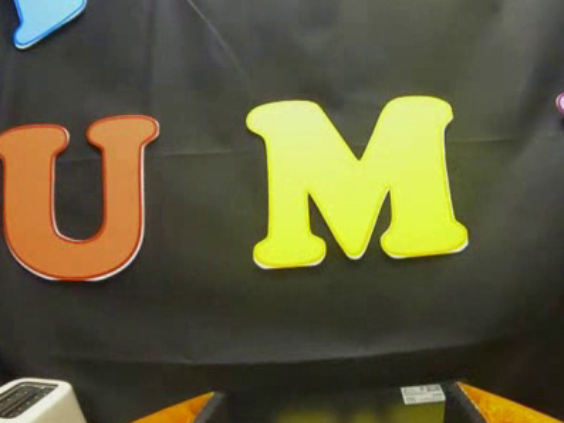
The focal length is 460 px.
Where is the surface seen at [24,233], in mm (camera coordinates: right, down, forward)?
(-417, 42, 649)

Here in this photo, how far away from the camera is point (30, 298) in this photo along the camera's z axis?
0.641 meters

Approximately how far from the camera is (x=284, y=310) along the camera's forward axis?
0.644m

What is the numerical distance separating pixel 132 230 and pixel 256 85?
12.69 inches

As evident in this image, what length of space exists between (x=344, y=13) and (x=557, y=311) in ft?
2.210

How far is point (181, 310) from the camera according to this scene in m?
0.644

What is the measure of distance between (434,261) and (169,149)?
0.448 m

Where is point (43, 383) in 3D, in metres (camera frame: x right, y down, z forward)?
(-0.361, 0.287, 0.562)

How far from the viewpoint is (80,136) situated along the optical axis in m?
0.683

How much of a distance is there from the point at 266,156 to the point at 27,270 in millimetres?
439

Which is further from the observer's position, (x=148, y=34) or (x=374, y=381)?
(x=148, y=34)

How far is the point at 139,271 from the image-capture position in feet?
2.146

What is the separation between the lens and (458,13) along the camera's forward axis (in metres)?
0.688

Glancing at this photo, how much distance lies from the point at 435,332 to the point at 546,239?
24.9 cm

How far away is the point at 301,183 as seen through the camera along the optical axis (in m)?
0.676

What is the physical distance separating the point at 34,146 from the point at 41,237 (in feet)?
0.553

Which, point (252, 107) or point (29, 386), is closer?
point (29, 386)

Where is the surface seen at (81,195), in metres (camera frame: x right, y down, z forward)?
(-0.319, -0.027, 0.670)

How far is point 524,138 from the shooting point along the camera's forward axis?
0.666m

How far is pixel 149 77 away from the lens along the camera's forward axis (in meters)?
0.702

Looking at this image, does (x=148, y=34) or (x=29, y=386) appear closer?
(x=29, y=386)
